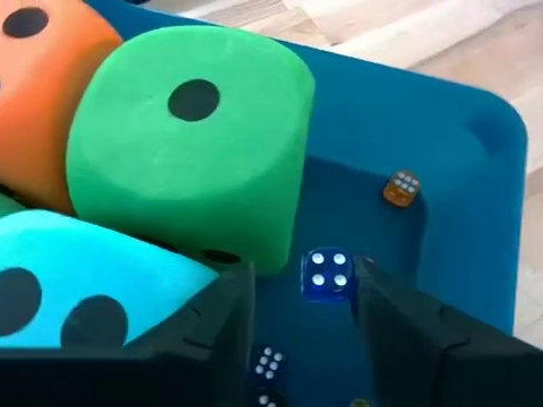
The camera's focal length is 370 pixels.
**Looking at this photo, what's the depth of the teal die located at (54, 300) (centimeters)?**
9.5 cm

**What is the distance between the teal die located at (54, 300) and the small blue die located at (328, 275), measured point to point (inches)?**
2.9 in

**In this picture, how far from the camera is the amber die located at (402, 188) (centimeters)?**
18.5 cm

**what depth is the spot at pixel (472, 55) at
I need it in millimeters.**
239 mm

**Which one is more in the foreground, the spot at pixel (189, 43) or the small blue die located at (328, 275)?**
the small blue die located at (328, 275)

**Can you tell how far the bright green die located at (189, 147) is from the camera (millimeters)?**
115 mm

